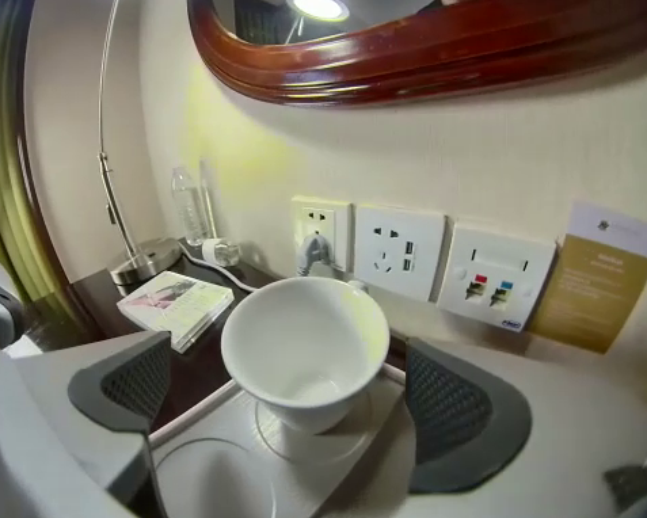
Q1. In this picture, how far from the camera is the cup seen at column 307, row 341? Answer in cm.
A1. Approximately 14.3 cm.

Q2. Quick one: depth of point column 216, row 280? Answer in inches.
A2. 13.1 in.

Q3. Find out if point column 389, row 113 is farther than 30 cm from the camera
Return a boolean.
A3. False

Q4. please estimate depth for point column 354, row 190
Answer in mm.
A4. Depth: 210 mm.

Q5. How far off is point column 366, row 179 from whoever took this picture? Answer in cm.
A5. Depth: 19.7 cm.

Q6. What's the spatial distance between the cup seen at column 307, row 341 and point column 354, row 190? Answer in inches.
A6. Approximately 6.0 in.

